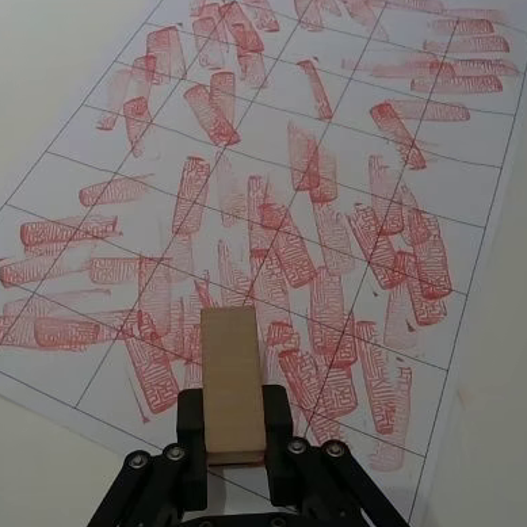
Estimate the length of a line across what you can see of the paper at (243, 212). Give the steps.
Physical size ≈ 18.5 cm
Edges: (30, 159), (477, 270)
Size in pixels = √((477 − 30)² + (270 − 159)²) = 461 px
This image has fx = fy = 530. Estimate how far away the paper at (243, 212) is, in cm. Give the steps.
Distance from the camera = focal length × physical size / size in pixels = 530 × 18.5 / 461 = 21.3 cm
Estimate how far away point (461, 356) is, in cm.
18.2
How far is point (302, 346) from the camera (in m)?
0.185
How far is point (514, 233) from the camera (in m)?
0.201
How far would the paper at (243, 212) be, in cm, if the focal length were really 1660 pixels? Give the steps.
Distance from the camera = focal length × physical size / size in pixels = 1660 × 18.5 / 461 = 66.6 cm
